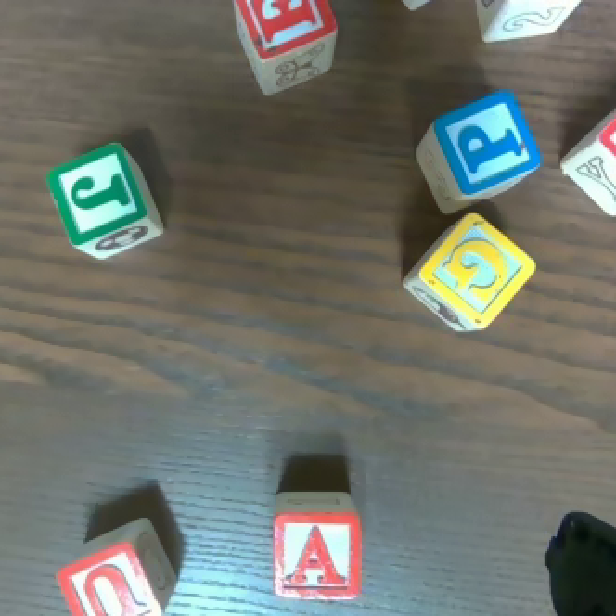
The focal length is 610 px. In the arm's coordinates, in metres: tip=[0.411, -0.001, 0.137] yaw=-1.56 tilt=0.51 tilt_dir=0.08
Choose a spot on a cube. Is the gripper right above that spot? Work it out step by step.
Cube: pixel (316, 553)
Going straight down, the gripper lands at: (263, 439)
Offset right in the picture ≈ 0.020 m
Offset up in the picture ≈ -0.035 m
Picture right, in the arm's axes = (cos(yaw), sin(yaw)) = (cos(-1.56), sin(-1.56)) = (0.011, -1.000)
Picture up, in the arm's axes = (-sin(yaw), cos(yaw)) = (1.000, 0.011)
Move = offset right × picture right + offset up × picture up = 0.020 × (0.011, -1.000) + (-0.035) × (1.000, 0.011) = (-0.035, -0.020) m
Target = tip + move = (0.411, -0.001) + (-0.035, -0.020) = (0.376, -0.021) m
Length of the move = √((-0.035)² + (-0.020)²) = 0.040 m
Lined up (within 0.02 m)? 0.040 ≥ 0.02, so no
